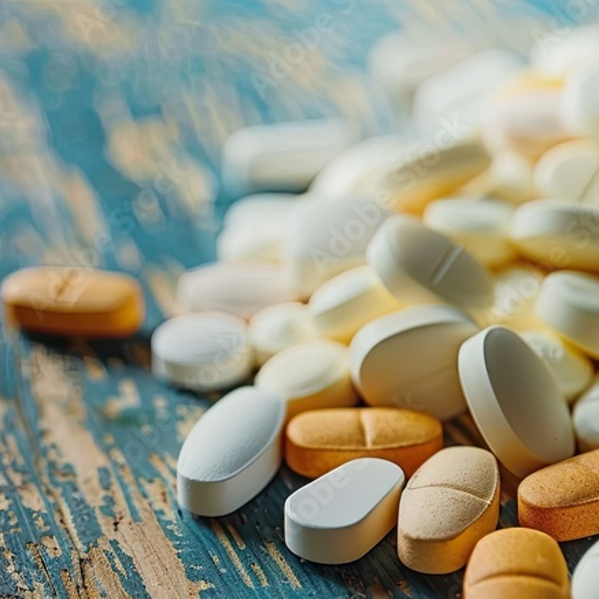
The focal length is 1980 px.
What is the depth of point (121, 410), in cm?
22.4
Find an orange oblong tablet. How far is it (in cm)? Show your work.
Location: (359, 439)
Opposite edges: (285, 443), (442, 433)
Size in pixels = √((442 − 285)² + (443 − 433)²) = 157 px
Real size ≈ 1.6 cm
Distance from the camera = focal length × real size ÷ size in pixels = 1980 × 1.6 ÷ 157 = 20.2 cm
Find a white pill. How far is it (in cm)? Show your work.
Location: (514, 402)
Opposite edges: (479, 333), (548, 463)
Size in pixels = √((548 − 479)² + (463 − 333)²) = 147 px
Real size ≈ 1.5 cm
Distance from the camera = focal length × real size ÷ size in pixels = 1980 × 1.5 ÷ 147 = 20.2 cm
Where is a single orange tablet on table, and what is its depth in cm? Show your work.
Location: (73, 302)
Opposite edges: (0, 295), (145, 309)
Size in pixels = √((145 − 0)² + (309 − 295)²) = 146 px
Real size ≈ 1.8 cm
Distance from the camera = focal length × real size ÷ size in pixels = 1980 × 1.8 ÷ 146 = 24.4 cm
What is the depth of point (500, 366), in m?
0.203
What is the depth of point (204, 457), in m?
0.204
